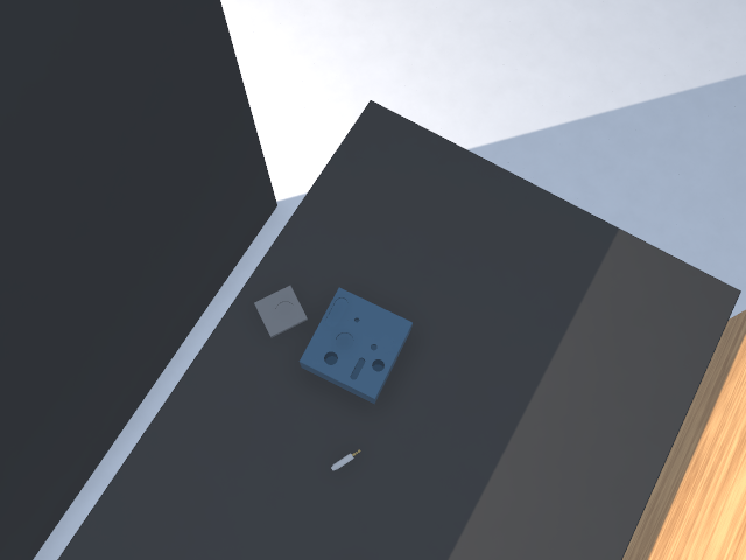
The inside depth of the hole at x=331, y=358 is 29 millimetres.
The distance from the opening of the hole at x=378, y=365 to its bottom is 36 millimetres.
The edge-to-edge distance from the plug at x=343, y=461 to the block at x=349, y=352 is 70 millimetres.
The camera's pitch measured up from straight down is 19 deg.
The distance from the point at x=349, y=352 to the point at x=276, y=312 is 140 millimetres.
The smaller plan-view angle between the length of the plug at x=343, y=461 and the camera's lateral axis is 33 deg.
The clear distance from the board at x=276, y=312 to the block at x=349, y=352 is 27 millimetres.
